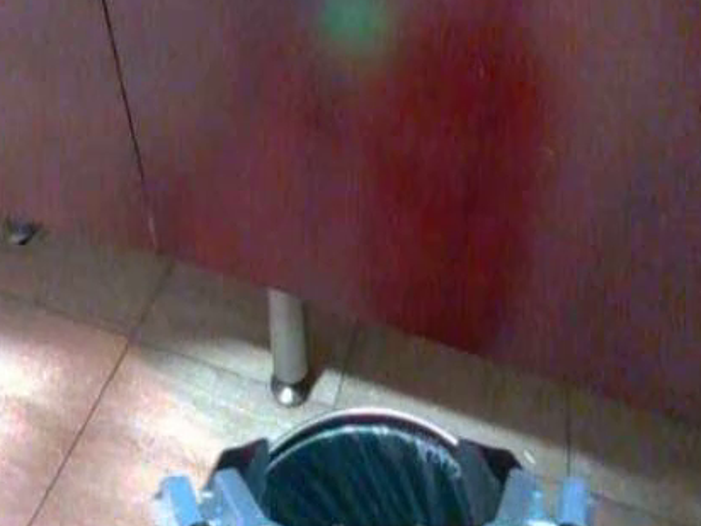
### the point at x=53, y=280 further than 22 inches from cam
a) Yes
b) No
a

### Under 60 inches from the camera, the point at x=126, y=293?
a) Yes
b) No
a

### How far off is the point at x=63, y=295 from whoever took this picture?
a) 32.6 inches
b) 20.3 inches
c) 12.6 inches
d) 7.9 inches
a

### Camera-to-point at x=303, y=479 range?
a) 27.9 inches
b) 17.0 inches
b

